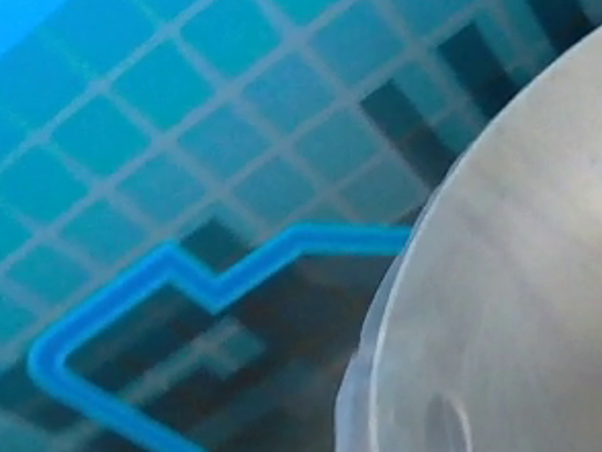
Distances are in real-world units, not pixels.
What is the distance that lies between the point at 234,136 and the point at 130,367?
0.15m

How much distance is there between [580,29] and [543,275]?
0.406ft

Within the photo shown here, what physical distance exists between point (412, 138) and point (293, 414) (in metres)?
0.20

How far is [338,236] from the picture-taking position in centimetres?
41.2

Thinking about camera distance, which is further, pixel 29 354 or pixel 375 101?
pixel 29 354

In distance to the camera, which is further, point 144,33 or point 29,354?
point 29,354

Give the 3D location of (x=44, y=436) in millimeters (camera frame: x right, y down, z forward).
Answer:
(-145, 122, 480)

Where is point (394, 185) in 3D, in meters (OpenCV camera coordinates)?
(0.046, -0.020, 0.396)

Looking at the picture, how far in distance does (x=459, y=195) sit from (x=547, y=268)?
0.05 metres

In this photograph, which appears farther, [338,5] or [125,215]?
[125,215]

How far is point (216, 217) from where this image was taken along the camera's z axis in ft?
1.31

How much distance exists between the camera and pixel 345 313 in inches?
17.48

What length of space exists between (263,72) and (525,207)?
0.13 meters

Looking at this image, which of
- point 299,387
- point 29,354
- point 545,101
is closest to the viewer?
point 545,101

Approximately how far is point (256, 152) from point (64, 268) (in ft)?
0.37

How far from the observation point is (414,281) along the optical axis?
0.27 m

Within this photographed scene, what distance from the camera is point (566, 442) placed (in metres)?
0.31

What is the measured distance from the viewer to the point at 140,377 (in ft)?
1.51

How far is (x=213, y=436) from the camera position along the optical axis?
1.624 ft

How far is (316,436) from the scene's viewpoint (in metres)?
0.51

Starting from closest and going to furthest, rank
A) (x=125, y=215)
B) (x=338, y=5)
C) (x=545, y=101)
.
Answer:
1. (x=545, y=101)
2. (x=338, y=5)
3. (x=125, y=215)

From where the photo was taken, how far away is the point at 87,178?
0.38 m

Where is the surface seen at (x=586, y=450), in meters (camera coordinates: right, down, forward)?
(0.119, 0.094, 0.314)
